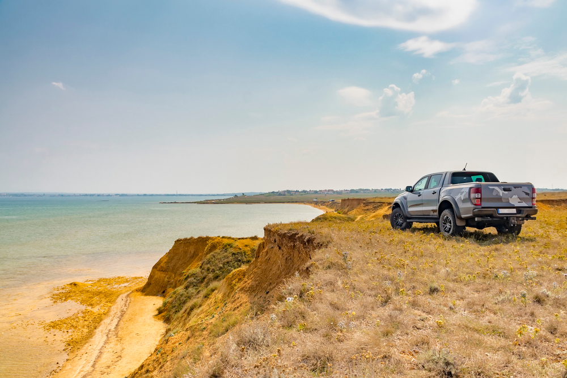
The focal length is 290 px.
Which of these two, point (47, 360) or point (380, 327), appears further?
point (47, 360)

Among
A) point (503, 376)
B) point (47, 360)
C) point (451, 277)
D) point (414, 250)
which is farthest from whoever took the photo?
point (47, 360)

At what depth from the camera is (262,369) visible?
4.41 m

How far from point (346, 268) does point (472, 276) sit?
2.91 m

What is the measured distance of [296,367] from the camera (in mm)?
4395

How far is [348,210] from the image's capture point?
70.7 m

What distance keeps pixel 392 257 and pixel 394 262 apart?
1.47 ft

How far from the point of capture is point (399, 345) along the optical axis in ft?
14.6

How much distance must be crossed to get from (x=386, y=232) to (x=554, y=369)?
867cm

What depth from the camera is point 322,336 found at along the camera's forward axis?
202 inches

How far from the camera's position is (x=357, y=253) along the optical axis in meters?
8.91

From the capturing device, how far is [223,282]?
1692cm

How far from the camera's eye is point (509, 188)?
995 cm

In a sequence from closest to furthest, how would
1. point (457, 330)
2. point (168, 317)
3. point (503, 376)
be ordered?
1. point (503, 376)
2. point (457, 330)
3. point (168, 317)

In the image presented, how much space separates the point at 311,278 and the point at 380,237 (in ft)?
13.6

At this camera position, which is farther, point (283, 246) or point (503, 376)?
point (283, 246)

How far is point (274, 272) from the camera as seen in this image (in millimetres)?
12109

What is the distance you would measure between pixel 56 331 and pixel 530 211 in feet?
83.8

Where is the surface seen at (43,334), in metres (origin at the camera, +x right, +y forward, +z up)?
(-14.86, 18.22, -9.00)

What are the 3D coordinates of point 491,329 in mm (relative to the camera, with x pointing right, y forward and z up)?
(3233, 4570, -2188)

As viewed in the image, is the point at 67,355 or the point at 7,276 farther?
the point at 7,276

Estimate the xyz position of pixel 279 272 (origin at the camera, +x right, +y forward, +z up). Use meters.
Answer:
(-0.15, 11.77, -3.34)

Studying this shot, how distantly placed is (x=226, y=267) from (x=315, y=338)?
1711 centimetres
